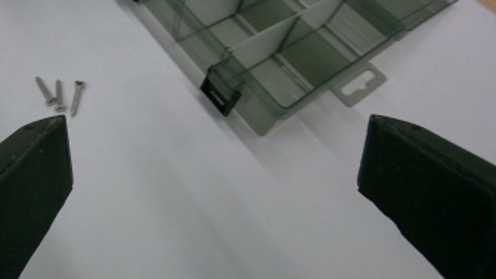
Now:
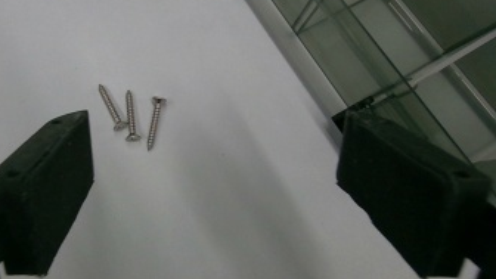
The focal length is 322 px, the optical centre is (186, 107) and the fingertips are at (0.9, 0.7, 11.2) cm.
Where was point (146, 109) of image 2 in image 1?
[71, 90]
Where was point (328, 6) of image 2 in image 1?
[186, 19]
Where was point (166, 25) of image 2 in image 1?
[85, 38]
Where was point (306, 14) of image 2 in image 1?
[176, 25]
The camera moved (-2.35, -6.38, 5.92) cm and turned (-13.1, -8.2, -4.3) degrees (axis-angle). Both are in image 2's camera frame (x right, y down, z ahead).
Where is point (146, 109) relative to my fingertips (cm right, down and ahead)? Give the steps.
Match in image 1: (71, 90)
Lens distortion: small
With the camera's turn undone = (71, 90) rotated by (13.1, 8.2, 4.3) degrees = (122, 9)
Shift in y = 9 - 109 = -100 px
Pixels from centre = 9 - 107 = -98 px
Depth = (focal length · move down - pixels from centre · move ahead) / shift = (322 · (-6.38) - (-98) · 5.92) / (-100) = (-2054.36 - (-580.16)) / (-100) = -1474.2 / (-100) = 14.7 cm
Right of the camera = (x - centre x) · depth / focal length = (146 - 186) · 14.7 / 322 = -1.8 cm
Down from the camera = (y - centre y) · depth / focal length = (109 - 107) · 14.7 / 322 = 0.1 cm
Offset = (right, down, depth) - fingertips = (-1.8, 0.1, 14.7) - (0.9, 0.7, 11.2) = (-2.7, -0.6, 3.5) cm
Between the fingers? no
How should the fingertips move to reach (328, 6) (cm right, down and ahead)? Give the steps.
Match in image 1: (186, 19)
Lens distortion: small
With the camera's turn undone = (186, 19) rotated by (13.1, 8.2, 4.3) degrees = (245, -67)
Shift in x = 245 - 328 = -83 px
Pixels from centre = 245 - 186 = 59 px
Depth = (focal length · move right - pixels from centre · move ahead) / shift = (322 · (-2.35) - 59 · 5.92) / (-83) = (-756.7 - 349.28) / (-83) = -1105.98 / (-83) = 13.3 cm
Right of the camera = (x - centre x) · depth / focal length = (328 - 186) · 13.3 / 322 = 5.9 cm
Down from the camera = (y - centre y) · depth / focal length = (6 - 107) · 13.3 / 322 = -4.2 cm
Offset = (right, down, depth) - fingertips = (5.9, -4.2, 13.3) - (0.9, 0.7, 11.2) = (5.0, -4.9, 2.1) cm
Between the fingers? no
